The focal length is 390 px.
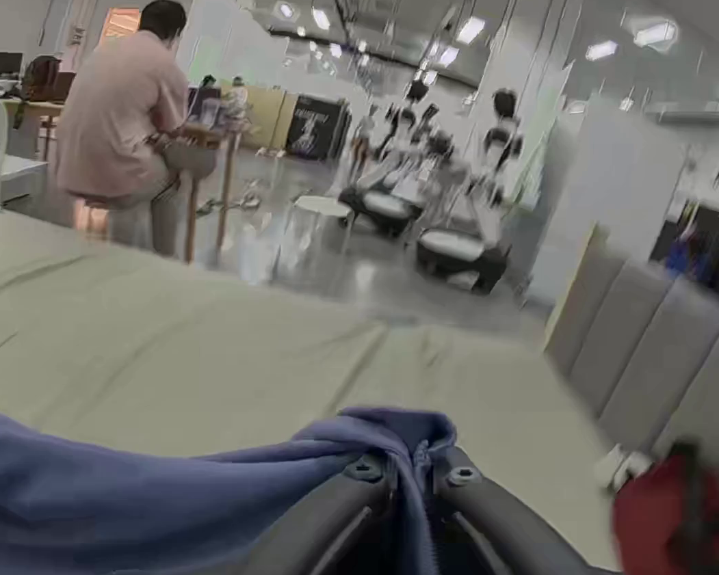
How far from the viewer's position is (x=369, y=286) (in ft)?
8.077

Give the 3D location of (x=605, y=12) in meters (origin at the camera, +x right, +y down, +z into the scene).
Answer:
(4.098, -4.911, 4.744)

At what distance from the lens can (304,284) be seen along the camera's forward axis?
227.5 cm

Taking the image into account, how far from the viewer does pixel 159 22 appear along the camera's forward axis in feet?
3.982

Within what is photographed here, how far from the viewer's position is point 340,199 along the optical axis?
3.600 m

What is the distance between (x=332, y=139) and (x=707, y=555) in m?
7.536

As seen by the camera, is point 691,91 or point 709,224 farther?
point 691,91

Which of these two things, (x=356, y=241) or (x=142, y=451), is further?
(x=356, y=241)

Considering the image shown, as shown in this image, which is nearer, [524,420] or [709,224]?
[524,420]

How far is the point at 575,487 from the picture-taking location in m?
0.520

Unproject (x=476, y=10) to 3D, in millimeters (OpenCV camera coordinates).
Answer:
(1914, -5015, 5633)

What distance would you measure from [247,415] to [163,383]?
143 millimetres

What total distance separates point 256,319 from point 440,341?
43.5 centimetres

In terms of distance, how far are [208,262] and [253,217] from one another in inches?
45.59

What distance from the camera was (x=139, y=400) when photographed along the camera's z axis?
0.495 m

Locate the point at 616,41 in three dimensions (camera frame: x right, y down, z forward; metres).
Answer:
(4.582, -4.663, 5.181)

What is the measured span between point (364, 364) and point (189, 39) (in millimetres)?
7071

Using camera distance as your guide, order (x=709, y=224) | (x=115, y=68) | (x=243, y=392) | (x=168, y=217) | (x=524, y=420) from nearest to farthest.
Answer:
(x=243, y=392) → (x=524, y=420) → (x=115, y=68) → (x=168, y=217) → (x=709, y=224)

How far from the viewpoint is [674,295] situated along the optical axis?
22.38 inches

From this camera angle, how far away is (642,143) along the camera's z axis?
91.62 inches

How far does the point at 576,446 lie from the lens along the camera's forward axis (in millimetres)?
623

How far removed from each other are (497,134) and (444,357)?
2.231 m

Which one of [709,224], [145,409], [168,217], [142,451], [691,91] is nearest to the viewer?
[142,451]
